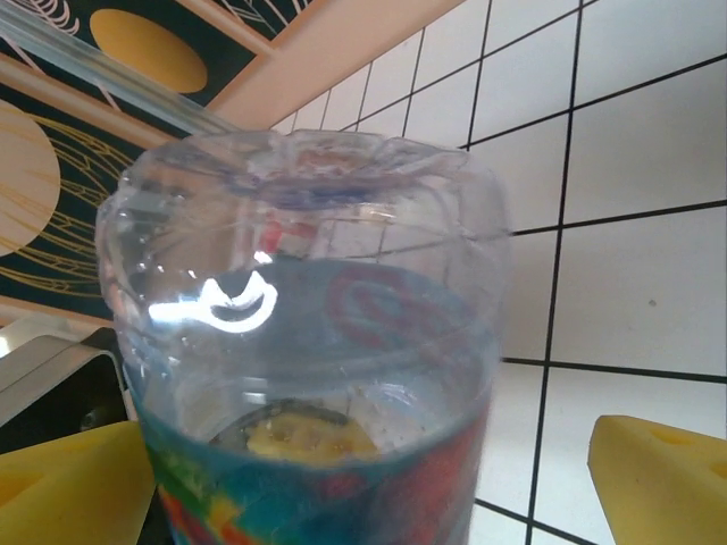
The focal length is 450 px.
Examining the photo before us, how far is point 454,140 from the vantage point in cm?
44.4

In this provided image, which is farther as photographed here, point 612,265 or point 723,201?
point 612,265

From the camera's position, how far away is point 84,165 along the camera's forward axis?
2.416ft

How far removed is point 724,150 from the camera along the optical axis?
10.25 inches

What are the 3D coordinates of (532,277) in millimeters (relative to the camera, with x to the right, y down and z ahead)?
(125, 0, 332)

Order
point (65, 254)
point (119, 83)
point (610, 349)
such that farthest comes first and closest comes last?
point (119, 83) > point (65, 254) > point (610, 349)

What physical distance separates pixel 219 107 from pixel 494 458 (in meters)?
0.762

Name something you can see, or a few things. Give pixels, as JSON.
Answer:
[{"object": "blue label", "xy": [307, 341]}]

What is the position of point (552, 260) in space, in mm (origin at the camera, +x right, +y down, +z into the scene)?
(137, -12, 324)

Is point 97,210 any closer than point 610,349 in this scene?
No

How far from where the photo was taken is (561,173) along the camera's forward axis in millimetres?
339

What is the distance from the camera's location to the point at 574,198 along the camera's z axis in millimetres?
325

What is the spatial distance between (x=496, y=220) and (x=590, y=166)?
8.0 cm

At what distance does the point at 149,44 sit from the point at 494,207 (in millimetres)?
622

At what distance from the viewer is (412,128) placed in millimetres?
505

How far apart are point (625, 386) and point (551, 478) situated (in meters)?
0.073

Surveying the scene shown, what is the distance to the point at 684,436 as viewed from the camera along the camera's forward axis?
0.257 feet

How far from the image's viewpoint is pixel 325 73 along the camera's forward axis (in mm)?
678
